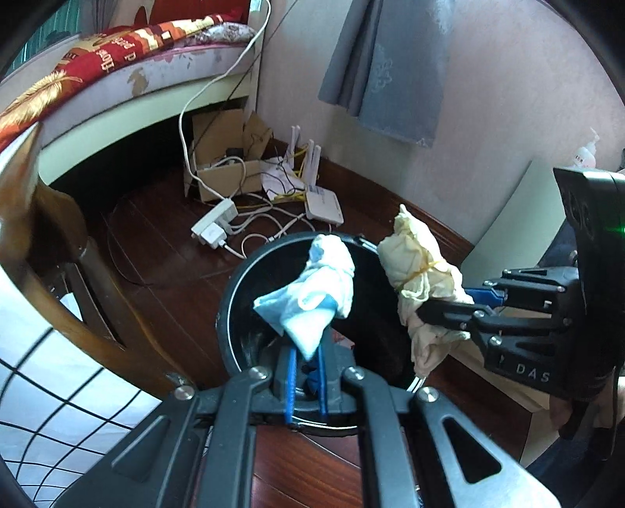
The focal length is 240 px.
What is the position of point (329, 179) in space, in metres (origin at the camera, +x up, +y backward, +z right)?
(0.315, -0.828, 0.086)

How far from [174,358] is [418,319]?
1.498ft

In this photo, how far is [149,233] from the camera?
58.6 centimetres

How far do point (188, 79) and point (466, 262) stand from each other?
103.4cm

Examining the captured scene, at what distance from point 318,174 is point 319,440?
2.688ft

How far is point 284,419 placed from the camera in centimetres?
6.7

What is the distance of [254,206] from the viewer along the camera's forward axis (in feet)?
2.254

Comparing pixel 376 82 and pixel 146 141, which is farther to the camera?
pixel 146 141

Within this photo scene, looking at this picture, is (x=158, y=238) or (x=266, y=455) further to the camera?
(x=158, y=238)

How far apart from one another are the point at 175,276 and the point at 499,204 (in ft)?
2.983

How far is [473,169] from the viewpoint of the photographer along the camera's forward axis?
0.513 m

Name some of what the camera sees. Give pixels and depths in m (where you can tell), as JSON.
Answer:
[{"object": "cardboard box", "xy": [223, 172], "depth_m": 0.628}, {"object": "grey curtain", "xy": [387, 70], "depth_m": 0.352}, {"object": "mattress", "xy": [164, 74]}, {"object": "wooden chair", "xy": [78, 250]}, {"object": "router", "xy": [322, 205], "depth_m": 0.681}, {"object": "red patterned blanket", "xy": [98, 59]}]

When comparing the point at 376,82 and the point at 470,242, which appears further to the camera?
the point at 470,242

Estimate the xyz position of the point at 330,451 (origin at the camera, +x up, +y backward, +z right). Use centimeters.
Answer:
(-34.1, -34.5, 4.6)

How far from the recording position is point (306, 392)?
393mm

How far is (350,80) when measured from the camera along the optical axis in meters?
0.437

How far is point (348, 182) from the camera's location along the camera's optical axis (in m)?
0.793

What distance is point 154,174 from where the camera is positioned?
760 mm
